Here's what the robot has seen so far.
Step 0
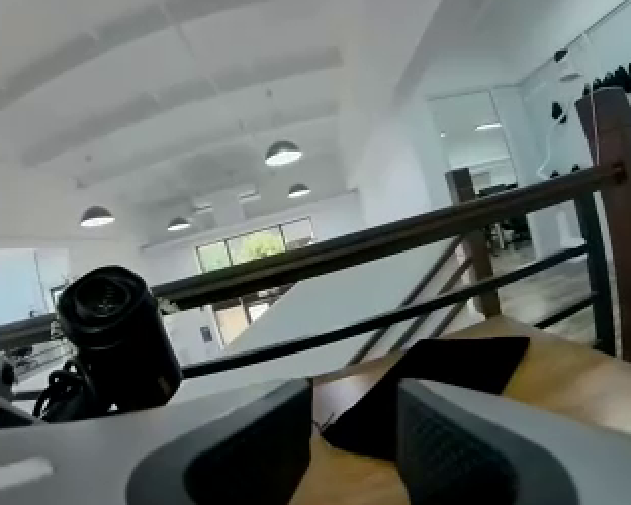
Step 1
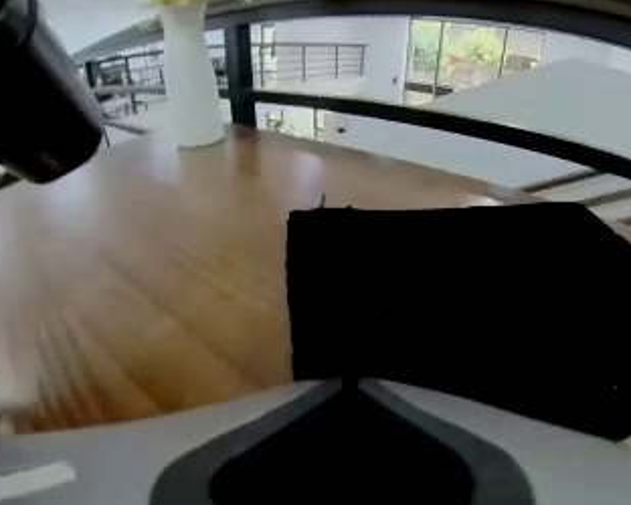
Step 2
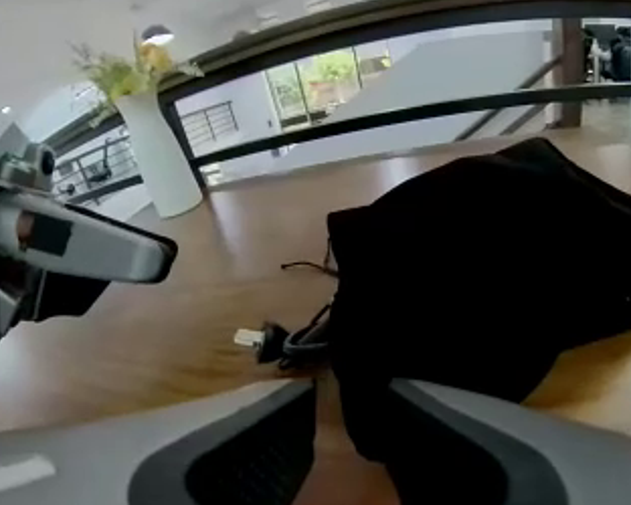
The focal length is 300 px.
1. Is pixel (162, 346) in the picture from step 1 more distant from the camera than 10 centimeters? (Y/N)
Y
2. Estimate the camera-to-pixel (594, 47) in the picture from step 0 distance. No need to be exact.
About 211 centimeters
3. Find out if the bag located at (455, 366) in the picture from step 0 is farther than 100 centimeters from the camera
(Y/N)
N
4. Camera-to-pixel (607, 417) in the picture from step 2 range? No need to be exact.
About 12 centimeters
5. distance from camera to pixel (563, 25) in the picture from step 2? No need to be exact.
About 124 centimeters
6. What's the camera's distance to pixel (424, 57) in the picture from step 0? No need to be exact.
About 233 centimeters
